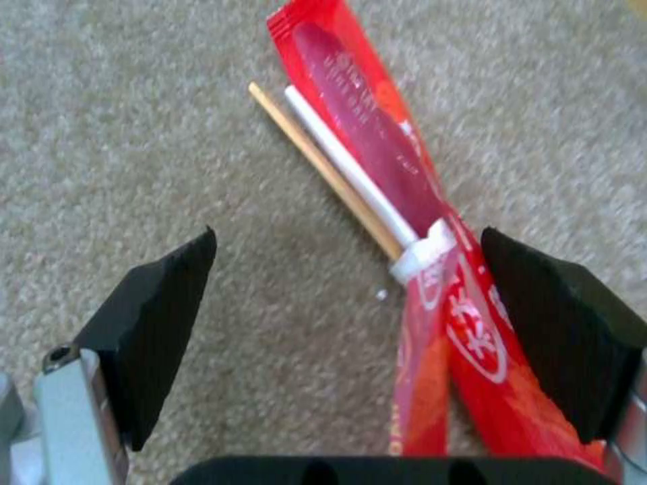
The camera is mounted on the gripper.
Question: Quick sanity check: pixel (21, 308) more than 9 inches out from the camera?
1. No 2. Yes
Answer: 1

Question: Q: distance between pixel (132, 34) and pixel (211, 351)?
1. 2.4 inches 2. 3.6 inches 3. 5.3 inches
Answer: 3

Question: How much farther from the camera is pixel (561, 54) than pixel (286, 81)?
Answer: 1.3 inches

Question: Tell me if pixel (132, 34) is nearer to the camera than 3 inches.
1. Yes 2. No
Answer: 2

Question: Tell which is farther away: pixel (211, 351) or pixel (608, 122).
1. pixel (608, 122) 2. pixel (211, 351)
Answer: 1

